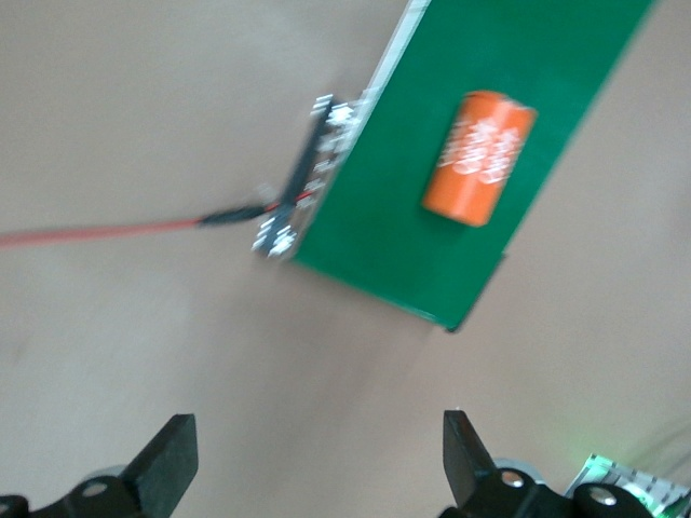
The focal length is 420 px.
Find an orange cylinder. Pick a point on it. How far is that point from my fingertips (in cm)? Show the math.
Where the fingertips would meet: pixel (322, 421), depth ≈ 16.4 cm
Orange cylinder: pixel (490, 130), depth ≈ 27.5 cm
Ahead = object depth - fingertip depth = 27.5 - 16.4 = 11.1 cm
Right of the fingertips ≈ 10.4 cm
Down from the fingertips ≈ -15.1 cm
Straight-line distance = sqrt(ahead^2 + right^2 + down^2) = sqrt(11.1^2 + 10.4^2 + (-15.1)^2) = 21.4 cm
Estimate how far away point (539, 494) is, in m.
0.099
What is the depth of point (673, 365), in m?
0.497
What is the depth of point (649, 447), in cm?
53.4
